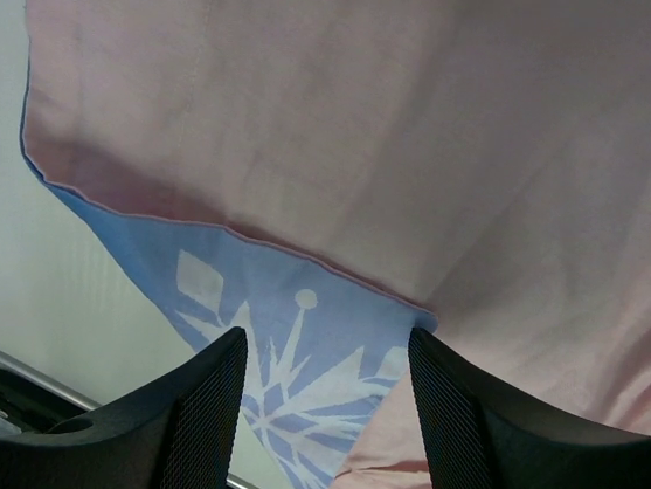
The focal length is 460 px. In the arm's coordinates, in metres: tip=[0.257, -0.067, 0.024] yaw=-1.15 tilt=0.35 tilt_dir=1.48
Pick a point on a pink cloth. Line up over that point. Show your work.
Pink cloth: at (494, 159)
Where the gripper would land: (331, 325)
Error right in the image: about 0.038 m
Error up in the image: about 0.065 m
Image right, in the arm's axes = (cos(yaw), sin(yaw)) = (cos(-1.15), sin(-1.15)) = (0.408, -0.913)
Image up, in the arm's axes = (-sin(yaw), cos(yaw)) = (0.913, 0.408)
Move = error right * image right + error up * image up = 0.038 * (0.408, -0.913) + 0.065 * (0.913, 0.408) = (0.075, -0.008) m
Target = tip + move = (0.257, -0.067) + (0.075, -0.008) = (0.332, -0.075) m
Length of the move = sqrt(0.075^2 + (-0.008)^2) = 0.075 m
Lined up before moving (within 0.02 m)? 0.075 >= 0.02, so no
